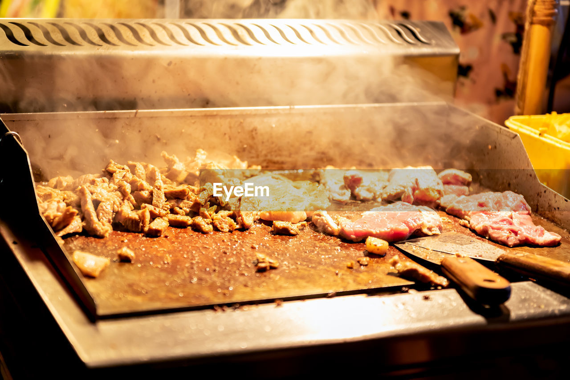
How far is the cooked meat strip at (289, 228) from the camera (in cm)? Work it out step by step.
Endpoints: (272, 225), (306, 226)
True size ≈ 5.2 cm
Size in pixels = sqrt((306 - 272)^2 + (226 - 225)^2) = 34 px
Focal length ≈ 1040 px
Depth = focal length * true size / size in pixels = 1040 * 5.2 / 34 = 159.1 cm
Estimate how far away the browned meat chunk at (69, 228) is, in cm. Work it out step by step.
Endpoints: (56, 233), (82, 226)
True size ≈ 4.0 cm
Size in pixels = sqrt((82 - 56)^2 + (233 - 226)^2) = 27 px
Depth = focal length * true size / size in pixels = 1040 * 4.0 / 27 = 154.1 cm
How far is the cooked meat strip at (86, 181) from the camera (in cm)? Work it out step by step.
Endpoints: (69, 187), (107, 179)
True size ≈ 6.1 cm
Size in pixels = sqrt((107 - 69)^2 + (187 - 179)^2) = 39 px
Depth = focal length * true size / size in pixels = 1040 * 6.1 / 39 = 162.7 cm
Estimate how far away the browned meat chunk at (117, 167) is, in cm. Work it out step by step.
Endpoints: (108, 162), (129, 170)
True size ≈ 3.6 cm
Size in pixels = sqrt((129 - 108)^2 + (170 - 162)^2) = 22 px
Depth = focal length * true size / size in pixels = 1040 * 3.6 / 22 = 170.2 cm
